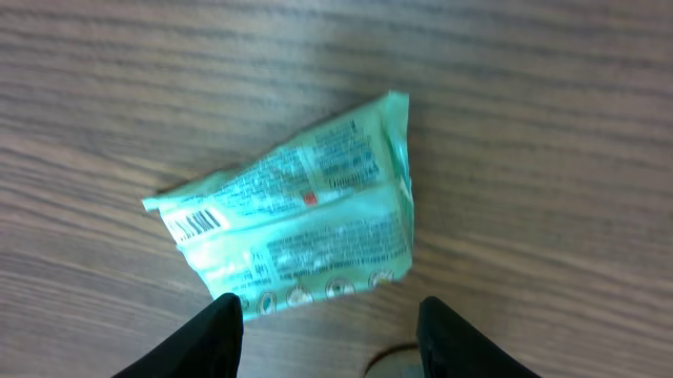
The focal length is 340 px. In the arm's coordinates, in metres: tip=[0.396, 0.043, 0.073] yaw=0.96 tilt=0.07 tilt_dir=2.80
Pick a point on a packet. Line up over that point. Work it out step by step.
Packet: at (290, 227)
Going straight down, the gripper lands at: (336, 224)
Error right in the picture ≈ -0.020 m
Error up in the picture ≈ -0.002 m
Picture right, in the arm's axes = (cos(yaw), sin(yaw)) = (cos(0.96), sin(0.96)) = (0.574, 0.819)
Picture up, in the arm's axes = (-sin(yaw), cos(yaw)) = (-0.819, 0.574)
Move = error right × picture right + error up × picture up = -0.020 × (0.574, 0.819) + (-0.002) × (-0.819, 0.574) = (-0.010, -0.018) m
Target = tip + move = (0.396, 0.043) + (-0.010, -0.018) = (0.386, 0.025) m
Distance to move = √((-0.010)² + (-0.018)²) = 0.021 m
Lined up before the move (within 0.02 m)? 0.021 ≥ 0.02, so no
